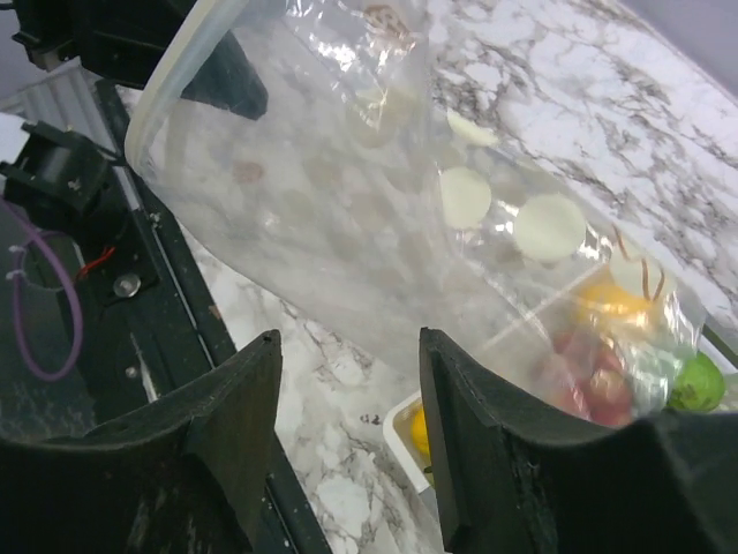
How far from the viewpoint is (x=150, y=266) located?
0.525 metres

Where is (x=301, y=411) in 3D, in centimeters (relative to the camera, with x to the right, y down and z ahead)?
(-7.2, 13.3, 46.0)

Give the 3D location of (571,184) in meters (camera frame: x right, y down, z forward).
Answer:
(0.243, -0.117, 0.549)

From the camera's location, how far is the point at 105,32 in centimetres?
20.8

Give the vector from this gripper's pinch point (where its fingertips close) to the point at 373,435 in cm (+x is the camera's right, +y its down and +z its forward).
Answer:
(0.6, 13.4, 29.9)

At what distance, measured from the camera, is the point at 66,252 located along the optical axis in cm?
53.7

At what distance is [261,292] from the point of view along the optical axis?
0.511 metres

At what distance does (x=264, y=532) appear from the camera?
1.376ft

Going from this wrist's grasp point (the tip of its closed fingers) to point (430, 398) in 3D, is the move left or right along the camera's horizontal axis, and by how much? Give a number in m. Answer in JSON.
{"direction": "right", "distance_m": 0.023}

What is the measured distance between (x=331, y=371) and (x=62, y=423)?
11.11 inches

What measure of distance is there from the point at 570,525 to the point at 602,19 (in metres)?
0.799

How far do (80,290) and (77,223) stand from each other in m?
0.088

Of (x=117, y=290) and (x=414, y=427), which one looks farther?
(x=117, y=290)

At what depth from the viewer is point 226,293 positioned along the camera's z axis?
51.3 cm

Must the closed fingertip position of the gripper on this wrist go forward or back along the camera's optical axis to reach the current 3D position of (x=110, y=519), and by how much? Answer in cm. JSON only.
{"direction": "back", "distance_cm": 9.4}

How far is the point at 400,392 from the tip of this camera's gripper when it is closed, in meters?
0.329

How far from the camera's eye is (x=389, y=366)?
47.3 centimetres

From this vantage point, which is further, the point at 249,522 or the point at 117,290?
the point at 117,290

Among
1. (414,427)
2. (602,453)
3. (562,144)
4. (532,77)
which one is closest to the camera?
(602,453)

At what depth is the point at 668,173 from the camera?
55.1 centimetres

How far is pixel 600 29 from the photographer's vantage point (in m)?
0.650

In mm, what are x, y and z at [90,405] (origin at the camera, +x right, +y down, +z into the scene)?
(-295, 131, 467)

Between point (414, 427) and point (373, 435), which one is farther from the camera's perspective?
point (373, 435)

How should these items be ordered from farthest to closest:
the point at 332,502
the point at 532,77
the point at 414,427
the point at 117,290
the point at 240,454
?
the point at 532,77
the point at 117,290
the point at 332,502
the point at 414,427
the point at 240,454

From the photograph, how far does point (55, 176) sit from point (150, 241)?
135mm

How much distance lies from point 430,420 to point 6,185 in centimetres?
46.5

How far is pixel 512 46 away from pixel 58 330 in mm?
691
